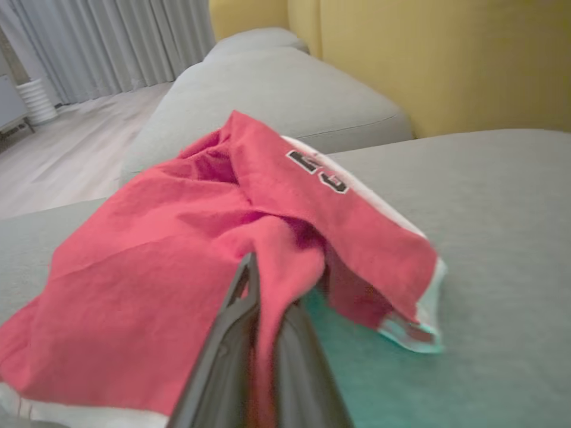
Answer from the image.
**Question:** Depth estimate for the surface at [325, 79], please. In centimeters, please. A rough figure will do.
**Answer:** 71 centimeters

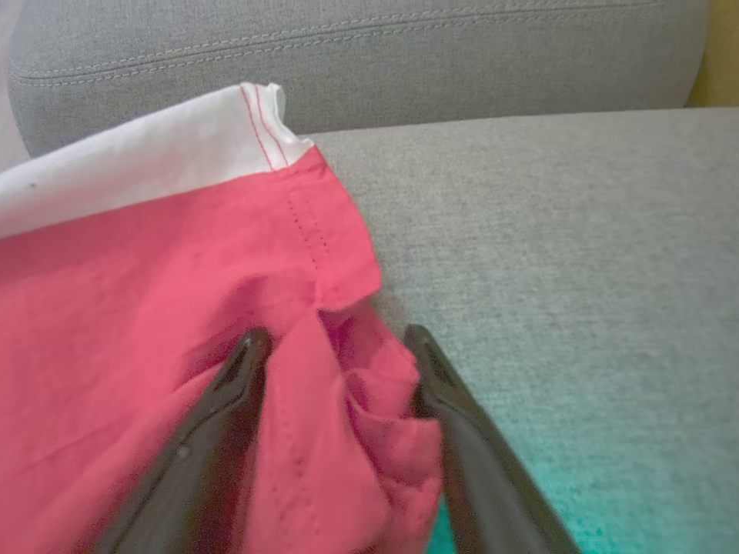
**Question:** Depth estimate for the surface at [700, 70], please. In centimeters, please. A rough figure will do.
**Answer:** 32 centimeters

